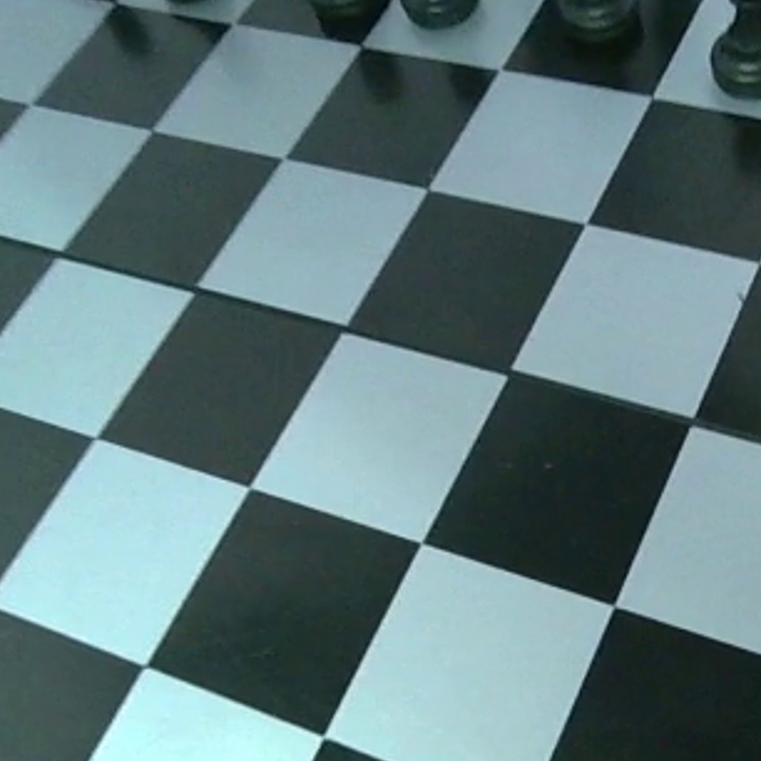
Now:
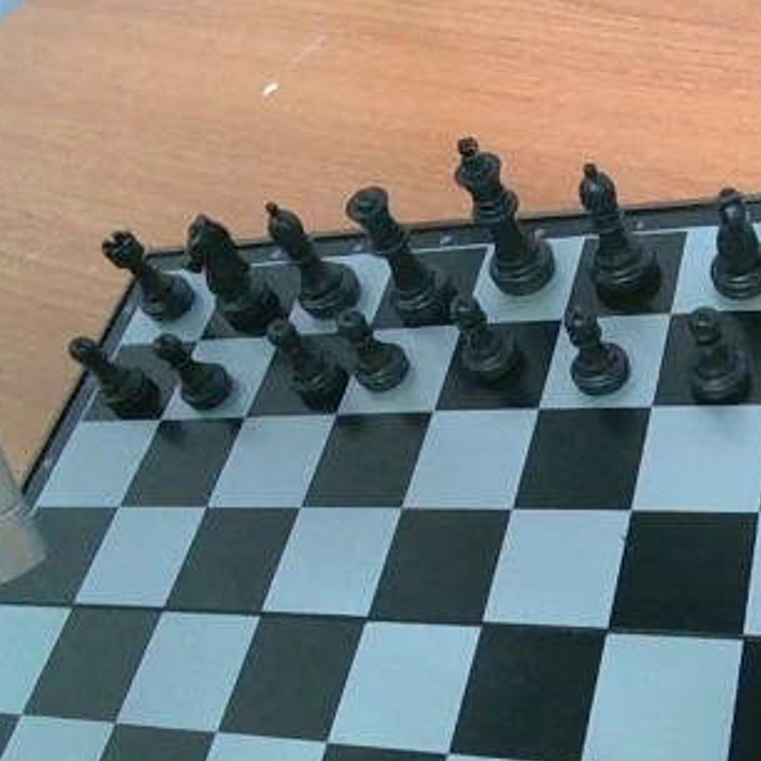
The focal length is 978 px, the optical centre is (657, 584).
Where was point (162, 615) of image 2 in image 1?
[57, 262]
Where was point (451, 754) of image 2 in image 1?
[426, 545]
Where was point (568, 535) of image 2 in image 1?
[660, 278]
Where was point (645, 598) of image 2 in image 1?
[756, 389]
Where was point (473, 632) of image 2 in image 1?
[495, 382]
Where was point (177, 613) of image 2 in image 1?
[78, 263]
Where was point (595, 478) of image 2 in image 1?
[715, 209]
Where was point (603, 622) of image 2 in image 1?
[687, 410]
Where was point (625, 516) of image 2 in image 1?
[749, 269]
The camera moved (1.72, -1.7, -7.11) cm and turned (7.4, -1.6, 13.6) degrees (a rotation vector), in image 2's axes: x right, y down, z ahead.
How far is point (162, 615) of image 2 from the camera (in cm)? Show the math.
In image 1: (57, 262)
Lens distortion: too large to triangulate
Depth by eye ≈ 25.7 cm
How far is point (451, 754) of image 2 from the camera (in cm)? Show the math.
In image 1: (426, 545)
Lens distortion: small
Corrected for the turn = (426, 545) rotated by (-7.4, 1.6, -13.6) degrees = (465, 723)
Disparity in y = 723 − 754 = -31 px
Pixels from centre = 723 − 584 = 139 px
Depth = (focal length × move down − pixels from centre × move ahead) ÷ disparity = (978 × (-1.7) − 139 × (-7.11)) ÷ (-31) = (-1662.6 − (-988.29)) ÷ (-31) = -674.31 ÷ (-31) = 21.8 cm
